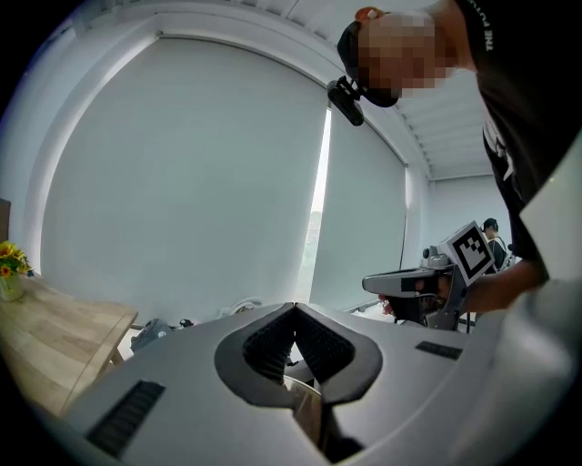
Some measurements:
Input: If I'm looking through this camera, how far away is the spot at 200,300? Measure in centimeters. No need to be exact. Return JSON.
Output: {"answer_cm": 61}
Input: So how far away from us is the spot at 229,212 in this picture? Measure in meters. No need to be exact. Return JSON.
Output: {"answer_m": 0.68}
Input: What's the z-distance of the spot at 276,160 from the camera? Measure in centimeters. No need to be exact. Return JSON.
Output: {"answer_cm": 79}
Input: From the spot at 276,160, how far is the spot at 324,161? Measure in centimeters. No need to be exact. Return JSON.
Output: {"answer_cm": 38}
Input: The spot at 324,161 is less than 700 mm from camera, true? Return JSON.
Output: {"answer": false}
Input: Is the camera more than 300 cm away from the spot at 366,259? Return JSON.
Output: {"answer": false}
